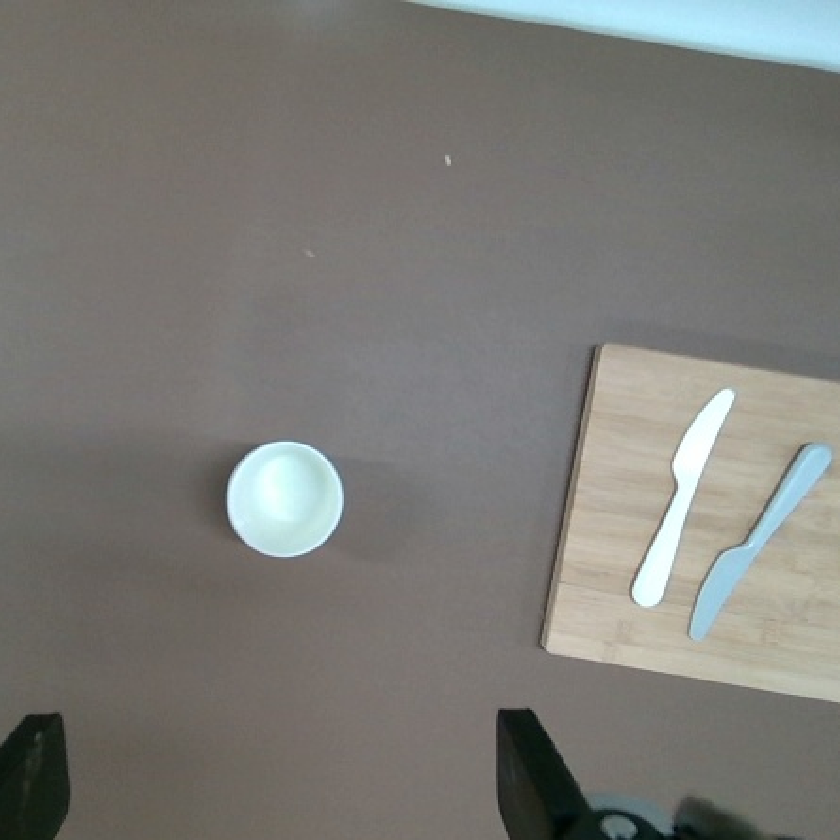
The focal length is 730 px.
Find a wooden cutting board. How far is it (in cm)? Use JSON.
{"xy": [797, 631], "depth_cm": 55.1}
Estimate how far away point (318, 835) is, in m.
0.57
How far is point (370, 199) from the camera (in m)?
0.55
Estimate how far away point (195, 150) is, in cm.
55.4
